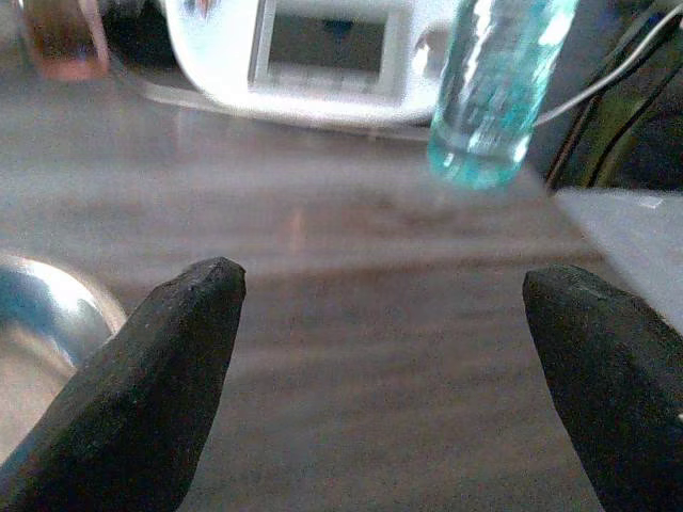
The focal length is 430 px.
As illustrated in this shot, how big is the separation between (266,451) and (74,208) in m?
0.153

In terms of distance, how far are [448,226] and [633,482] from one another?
0.157 metres

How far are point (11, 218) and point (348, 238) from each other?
5.89 inches

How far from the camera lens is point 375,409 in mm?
130

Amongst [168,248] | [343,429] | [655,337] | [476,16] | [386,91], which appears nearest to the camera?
[655,337]

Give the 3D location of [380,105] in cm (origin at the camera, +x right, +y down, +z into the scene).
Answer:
(2.7, -10.2, 30.3)

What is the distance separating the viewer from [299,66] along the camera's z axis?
0.304 meters

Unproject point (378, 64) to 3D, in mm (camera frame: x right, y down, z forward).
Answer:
(25, -130, 302)

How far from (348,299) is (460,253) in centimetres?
6.2

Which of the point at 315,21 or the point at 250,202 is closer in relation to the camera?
the point at 250,202

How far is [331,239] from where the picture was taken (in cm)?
19.6

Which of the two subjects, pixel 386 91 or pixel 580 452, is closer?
pixel 580 452

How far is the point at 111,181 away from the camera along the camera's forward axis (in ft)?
0.727

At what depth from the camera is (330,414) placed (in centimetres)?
12.7

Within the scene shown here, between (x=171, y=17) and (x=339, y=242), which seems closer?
(x=339, y=242)

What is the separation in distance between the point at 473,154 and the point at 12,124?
0.285 m

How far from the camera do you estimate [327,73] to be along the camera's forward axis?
0.303 m

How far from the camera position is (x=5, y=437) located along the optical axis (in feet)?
0.382

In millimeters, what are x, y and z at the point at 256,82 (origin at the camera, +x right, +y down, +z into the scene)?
(-61, -119, 306)

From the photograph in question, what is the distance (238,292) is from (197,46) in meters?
0.272

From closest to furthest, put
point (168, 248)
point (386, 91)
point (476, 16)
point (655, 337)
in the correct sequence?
point (655, 337) < point (168, 248) < point (476, 16) < point (386, 91)

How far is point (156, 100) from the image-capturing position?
0.314m

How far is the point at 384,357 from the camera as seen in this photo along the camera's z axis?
0.476 feet
